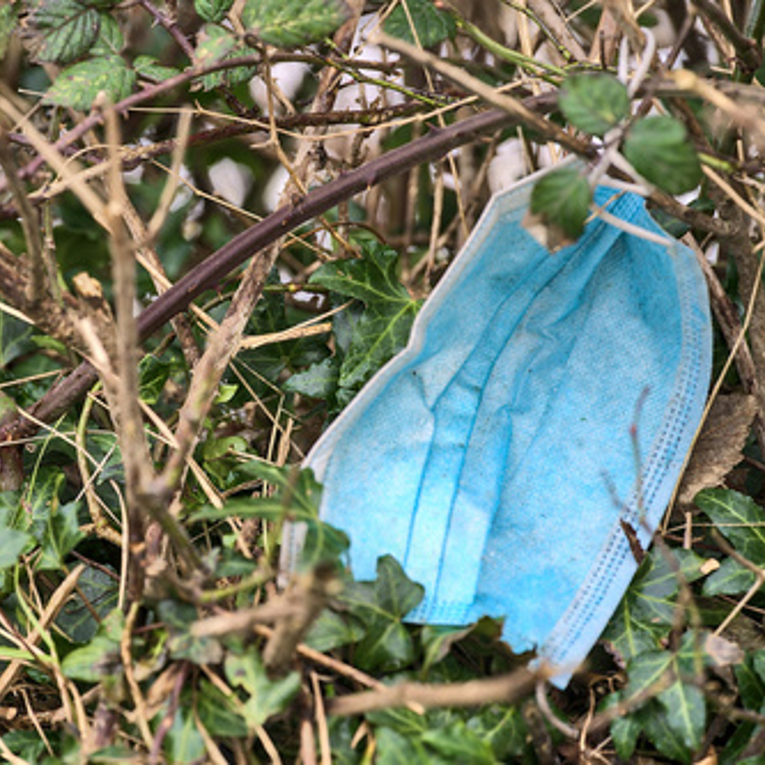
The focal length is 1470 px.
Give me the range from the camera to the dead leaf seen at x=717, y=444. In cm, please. 52.6 cm
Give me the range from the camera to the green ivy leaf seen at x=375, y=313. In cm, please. 54.6 cm
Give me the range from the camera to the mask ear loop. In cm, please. 45.3 cm
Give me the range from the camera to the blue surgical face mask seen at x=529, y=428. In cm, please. 52.3 cm
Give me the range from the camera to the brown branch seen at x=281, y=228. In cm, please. 51.3 cm
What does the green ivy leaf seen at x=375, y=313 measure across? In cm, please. 4.7 cm
